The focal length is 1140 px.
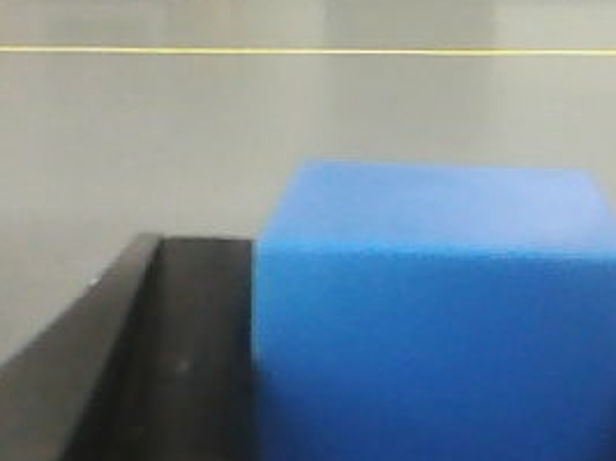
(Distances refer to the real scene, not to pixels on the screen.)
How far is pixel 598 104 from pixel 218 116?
117.1 cm

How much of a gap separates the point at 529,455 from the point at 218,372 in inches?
1.05

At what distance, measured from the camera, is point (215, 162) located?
3.07 meters

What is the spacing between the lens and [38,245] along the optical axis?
2.63m

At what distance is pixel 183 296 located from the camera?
0.331 ft

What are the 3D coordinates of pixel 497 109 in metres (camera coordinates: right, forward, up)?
(0.575, 3.446, 0.365)

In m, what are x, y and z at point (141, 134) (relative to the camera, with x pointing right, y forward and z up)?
(-0.472, 3.307, 0.275)

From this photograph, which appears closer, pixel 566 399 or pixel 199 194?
pixel 566 399

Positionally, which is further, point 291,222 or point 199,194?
point 199,194

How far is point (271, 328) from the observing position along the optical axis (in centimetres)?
9.7

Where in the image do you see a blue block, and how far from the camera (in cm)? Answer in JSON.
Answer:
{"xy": [446, 395], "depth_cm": 9.6}

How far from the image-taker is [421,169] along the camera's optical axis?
0.11m

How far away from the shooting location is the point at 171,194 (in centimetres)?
288.3

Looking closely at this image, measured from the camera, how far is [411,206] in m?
0.10

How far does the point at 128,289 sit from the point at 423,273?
0.085 ft

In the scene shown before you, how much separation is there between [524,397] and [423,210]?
0.02 metres

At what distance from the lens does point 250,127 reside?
131.01 inches

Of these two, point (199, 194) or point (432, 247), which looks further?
point (199, 194)
